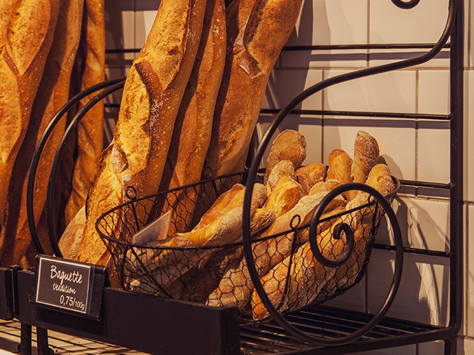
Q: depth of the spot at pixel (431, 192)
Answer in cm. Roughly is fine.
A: I'd say 158 centimetres.
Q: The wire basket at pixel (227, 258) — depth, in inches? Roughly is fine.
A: I'd estimate 55 inches.
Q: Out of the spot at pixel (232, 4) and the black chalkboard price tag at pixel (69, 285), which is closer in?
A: The closer one is the black chalkboard price tag at pixel (69, 285).
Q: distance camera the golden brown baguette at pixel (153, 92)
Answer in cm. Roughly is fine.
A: The golden brown baguette at pixel (153, 92) sits about 154 centimetres away.
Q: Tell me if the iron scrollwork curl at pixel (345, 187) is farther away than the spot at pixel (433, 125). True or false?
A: false
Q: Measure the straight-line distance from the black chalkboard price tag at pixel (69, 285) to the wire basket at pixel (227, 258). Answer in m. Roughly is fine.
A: Straight line: 0.20 metres.
